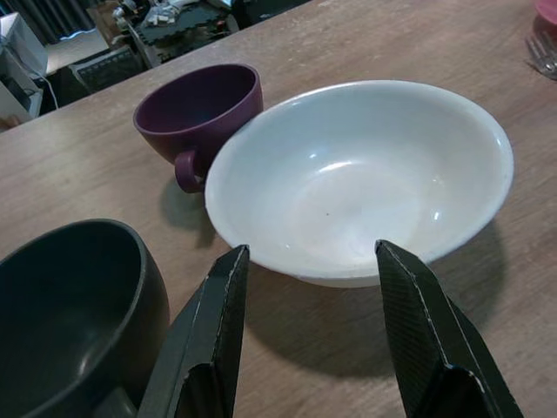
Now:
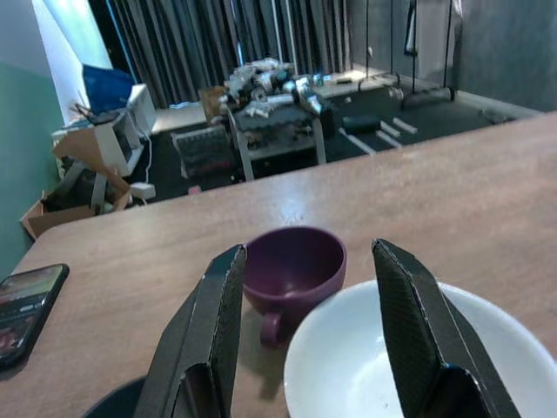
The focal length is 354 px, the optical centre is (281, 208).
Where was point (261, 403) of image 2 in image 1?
[199, 252]
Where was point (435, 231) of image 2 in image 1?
[359, 61]
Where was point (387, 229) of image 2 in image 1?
[310, 72]
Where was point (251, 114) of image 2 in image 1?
[155, 22]
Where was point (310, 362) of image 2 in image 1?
[237, 188]
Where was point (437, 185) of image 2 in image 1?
[356, 22]
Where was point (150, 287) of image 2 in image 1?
[59, 189]
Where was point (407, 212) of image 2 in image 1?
[329, 53]
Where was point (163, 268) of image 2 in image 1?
[69, 169]
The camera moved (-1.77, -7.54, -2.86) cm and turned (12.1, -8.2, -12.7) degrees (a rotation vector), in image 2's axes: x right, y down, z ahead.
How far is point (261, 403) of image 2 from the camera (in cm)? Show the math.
Same point in image 1: (199, 252)
Lens distortion: small
With the camera's turn undone = (199, 252) rotated by (-12.1, 8.2, 12.7) degrees = (232, 314)
Parallax in y = 314 − 403 = -89 px
Pixels from centre = 314 − 208 = 106 px
Depth = (focal length × move down − pixels from centre × move ahead) / parallax = (354 × (-7.54) − 106 × (-2.86)) / (-89) = (-2669.16 − (-303.16)) / (-89) = -2366 / (-89) = 26.6 cm
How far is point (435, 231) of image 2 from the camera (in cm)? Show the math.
Same point in image 1: (359, 61)
Lens distortion: small
With the camera's turn undone = (359, 61) rotated by (-12.1, 8.2, 12.7) degrees = (430, 163)
Parallax in y = 163 − 231 = -68 px
Pixels from centre = 163 − 208 = -45 px
Depth = (focal length × move down − pixels from centre × move ahead) / parallax = (354 × (-7.54) − (-45) × (-2.86)) / (-68) = (-2669.16 − 128.7) / (-68) = -2797.86 / (-68) = 41.1 cm
